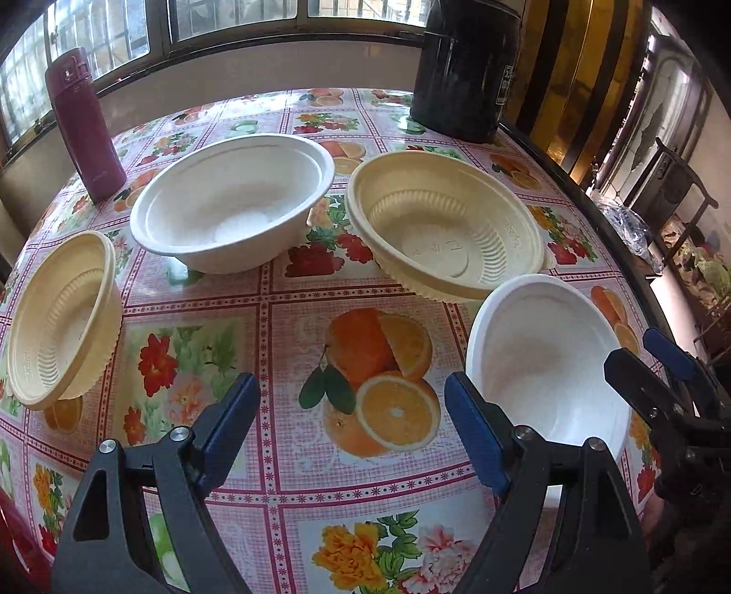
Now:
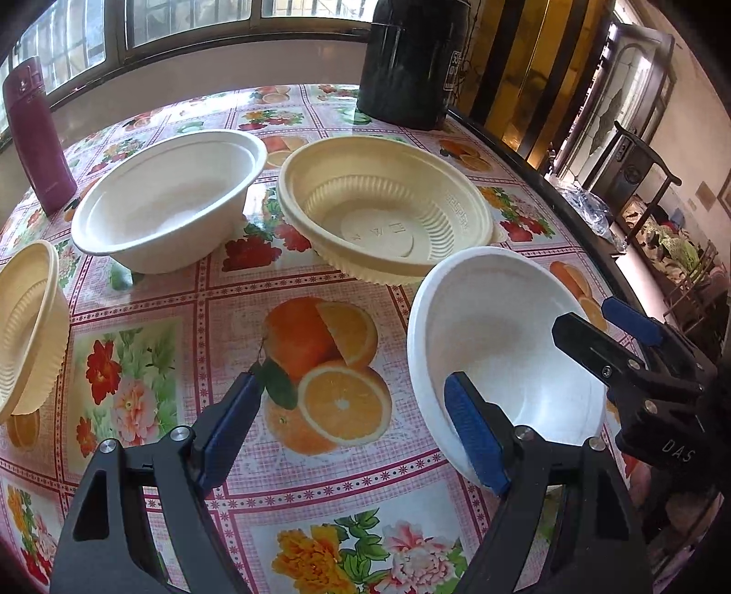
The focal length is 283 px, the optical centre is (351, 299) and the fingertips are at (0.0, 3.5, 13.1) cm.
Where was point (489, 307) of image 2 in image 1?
[538, 332]
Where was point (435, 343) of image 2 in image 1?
[489, 364]
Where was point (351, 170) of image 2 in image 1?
[412, 184]
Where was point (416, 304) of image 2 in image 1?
[475, 327]
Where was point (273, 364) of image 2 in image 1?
[334, 370]
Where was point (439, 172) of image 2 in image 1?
[496, 193]
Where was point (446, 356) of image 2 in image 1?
[496, 375]
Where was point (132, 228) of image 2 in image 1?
[193, 227]
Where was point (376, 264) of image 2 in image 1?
[435, 282]
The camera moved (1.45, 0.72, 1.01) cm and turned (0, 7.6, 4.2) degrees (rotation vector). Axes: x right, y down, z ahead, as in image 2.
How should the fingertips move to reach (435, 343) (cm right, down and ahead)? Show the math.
Same point in image 1: (489, 364)
Lens distortion: too large to triangulate
Estimated depth ≈ 13.3 cm
Right of the camera ≈ 4.1 cm
Down from the camera ≈ 2.2 cm
Offset = (right, down, depth) − fingertips = (4.1, 2.2, 13.3) − (0.0, 3.5, 13.1) = (4.1, -1.3, 0.2) cm
Between the fingers? maybe
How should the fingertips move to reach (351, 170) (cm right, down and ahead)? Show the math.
Same point in image 1: (412, 184)
Lens distortion: too large to triangulate
Estimated depth ≈ 21.6 cm
Right of the camera ≈ 0.0 cm
Down from the camera ≈ -10.7 cm
Offset = (right, down, depth) − fingertips = (0.0, -10.7, 21.6) − (0.0, 3.5, 13.1) = (0.0, -14.2, 8.5) cm
Between the fingers? no
